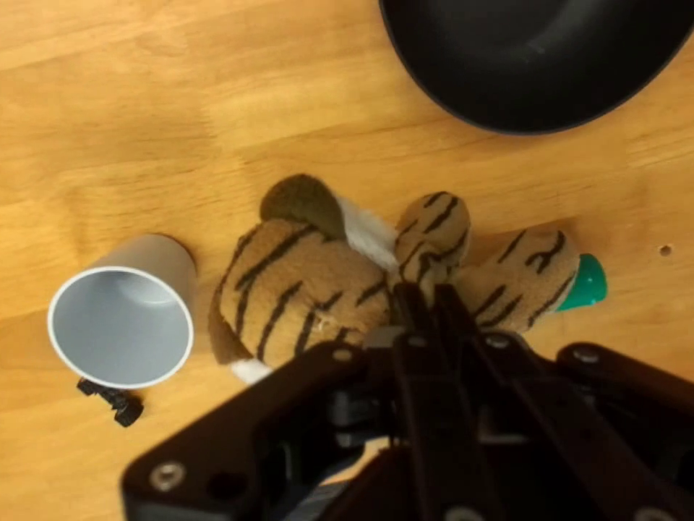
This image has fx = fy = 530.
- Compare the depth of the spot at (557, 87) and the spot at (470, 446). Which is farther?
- The spot at (557, 87), it's more distant.
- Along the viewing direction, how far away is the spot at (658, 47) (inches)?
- About 11.3 in from the camera.
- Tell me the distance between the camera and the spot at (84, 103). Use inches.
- 12.8 in.
